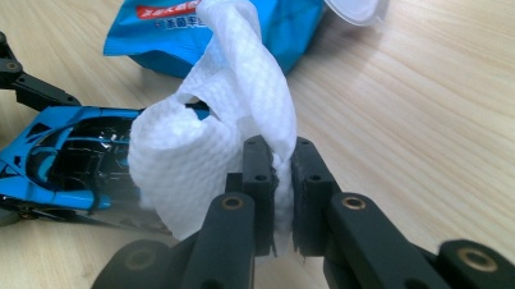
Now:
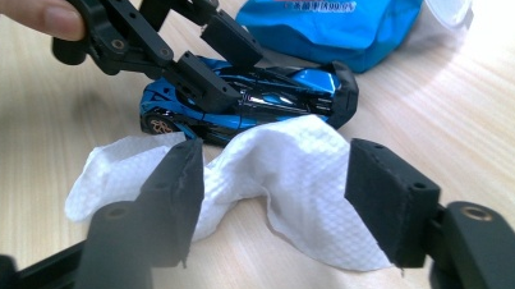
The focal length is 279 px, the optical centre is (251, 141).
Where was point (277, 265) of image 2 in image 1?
out of view
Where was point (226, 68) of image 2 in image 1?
[84, 122]
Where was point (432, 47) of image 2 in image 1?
[347, 45]
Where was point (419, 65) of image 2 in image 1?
[333, 71]
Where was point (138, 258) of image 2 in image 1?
on the gripper
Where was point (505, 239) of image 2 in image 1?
on the gripper
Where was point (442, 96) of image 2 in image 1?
[358, 109]
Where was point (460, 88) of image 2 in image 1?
[378, 96]
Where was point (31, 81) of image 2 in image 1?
out of view
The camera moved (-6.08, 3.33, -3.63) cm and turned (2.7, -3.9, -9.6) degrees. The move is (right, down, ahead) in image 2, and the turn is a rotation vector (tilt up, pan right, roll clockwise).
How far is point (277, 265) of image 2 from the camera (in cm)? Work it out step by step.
Same point in image 1: out of view, so can't triangulate
Depth ≈ 13.9 cm
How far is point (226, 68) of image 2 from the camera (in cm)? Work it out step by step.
Same point in image 1: (84, 122)
Lens distortion: small
Without the rotation = (84, 122) rotated by (-2.7, 3.9, 9.6) degrees = (114, 111)
Shift in x = 114 - 226 = -112 px
Pixels from centre = 114 - 251 = -137 px
Depth = (focal length × move right - pixels from centre × move ahead) / shift = (279 × (-6.08) - (-137) × (-3.63)) / (-112) = (-1696.32 - 497.31) / (-112) = -2193.63 / (-112) = 19.6 cm
